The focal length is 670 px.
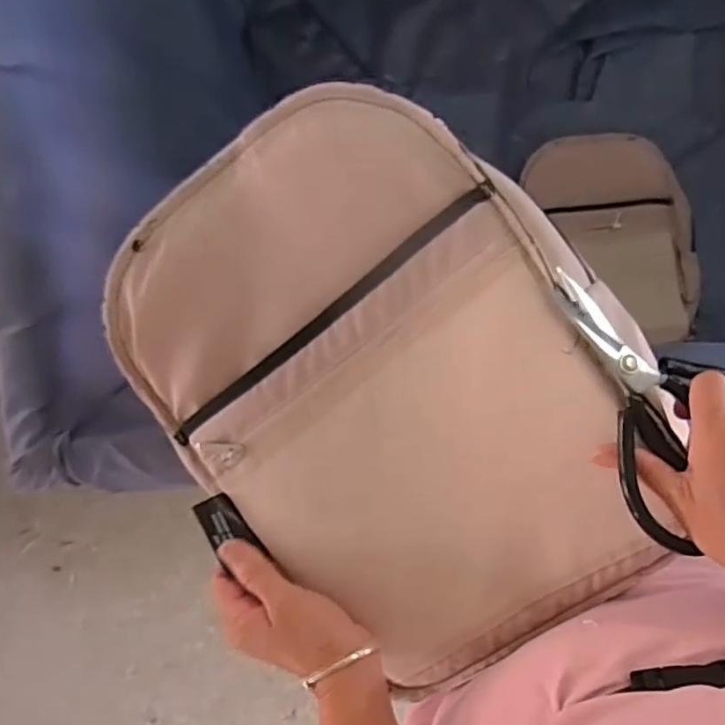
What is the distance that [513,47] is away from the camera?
114.0 cm

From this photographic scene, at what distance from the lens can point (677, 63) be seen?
3.652 ft

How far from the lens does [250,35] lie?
4.009 feet

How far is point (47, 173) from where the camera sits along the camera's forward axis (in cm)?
56.2

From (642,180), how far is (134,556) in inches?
44.55

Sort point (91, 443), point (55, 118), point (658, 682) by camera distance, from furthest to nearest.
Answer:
1. point (55, 118)
2. point (91, 443)
3. point (658, 682)

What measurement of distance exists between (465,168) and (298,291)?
13.0 centimetres

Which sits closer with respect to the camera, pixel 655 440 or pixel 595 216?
pixel 655 440

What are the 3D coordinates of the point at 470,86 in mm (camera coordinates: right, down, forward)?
(186, -441, 1135)

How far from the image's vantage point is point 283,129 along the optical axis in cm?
44.5

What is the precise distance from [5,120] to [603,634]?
0.53 meters

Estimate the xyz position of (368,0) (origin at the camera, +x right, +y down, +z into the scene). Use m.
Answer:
(0.024, -0.602, 1.226)

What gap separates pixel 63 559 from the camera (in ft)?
4.22

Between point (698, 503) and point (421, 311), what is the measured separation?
0.666ft

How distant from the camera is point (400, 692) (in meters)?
0.48

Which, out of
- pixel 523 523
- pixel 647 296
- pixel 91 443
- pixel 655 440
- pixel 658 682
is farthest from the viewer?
pixel 647 296

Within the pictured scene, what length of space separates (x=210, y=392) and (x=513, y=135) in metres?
0.85

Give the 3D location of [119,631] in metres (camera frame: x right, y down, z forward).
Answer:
(-0.446, 0.510, 1.276)

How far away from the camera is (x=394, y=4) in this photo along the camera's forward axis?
1.24 m

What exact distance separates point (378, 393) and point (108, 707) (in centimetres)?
114.1

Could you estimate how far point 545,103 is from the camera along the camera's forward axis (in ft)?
3.74

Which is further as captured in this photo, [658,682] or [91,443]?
[91,443]

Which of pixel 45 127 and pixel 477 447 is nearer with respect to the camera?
pixel 477 447
